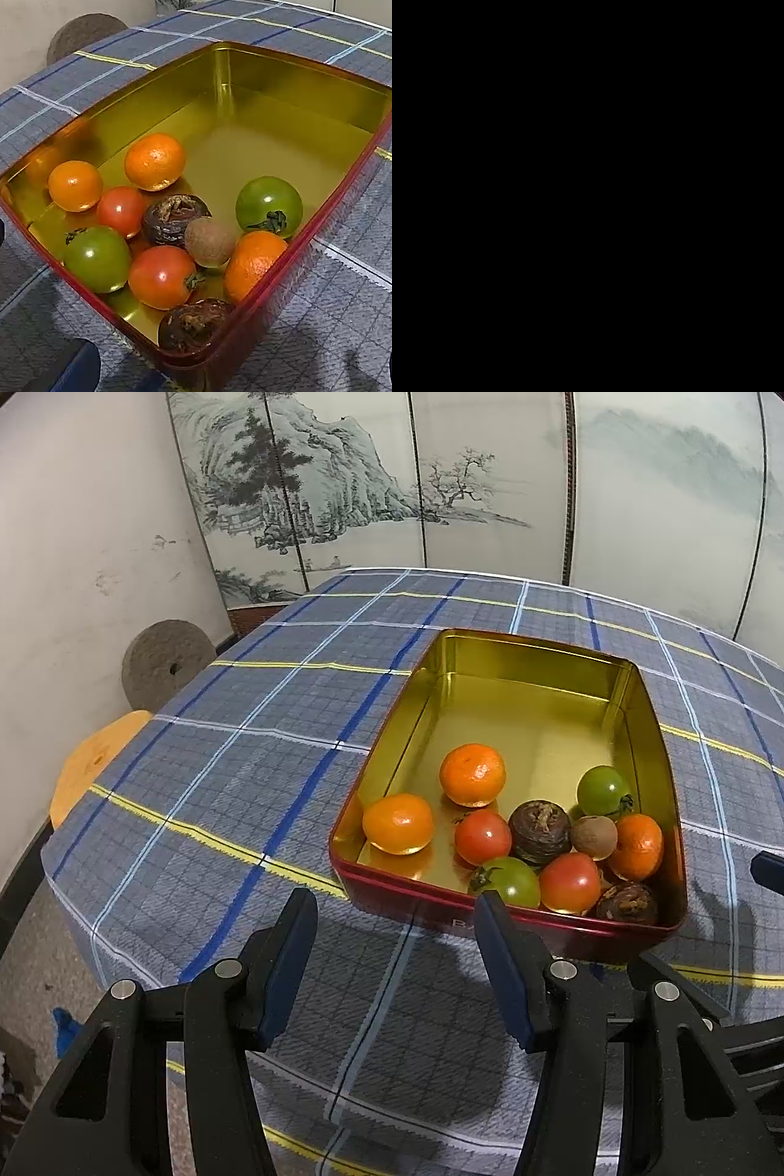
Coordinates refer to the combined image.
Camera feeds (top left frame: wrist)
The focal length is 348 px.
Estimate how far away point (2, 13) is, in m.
0.964
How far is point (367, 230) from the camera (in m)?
0.206
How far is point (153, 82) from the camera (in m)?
0.251
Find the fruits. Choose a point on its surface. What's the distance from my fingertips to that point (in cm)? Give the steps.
Where the fingertips would meet: pixel (246, 336), depth: about 12.9 cm
Fruits: pixel (163, 276), depth: about 15.9 cm
Forward = object depth - fingertip depth = 15.9 - 12.9 = 3.0 cm
Right of the fingertips: about -3.9 cm
Down from the fingertips: about -1.9 cm
Straight-line distance = sqrt(forward^2 + right^2 + down^2) = sqrt(3.0^2 + (-3.9)^2 + (-1.9)^2) = 5.3 cm
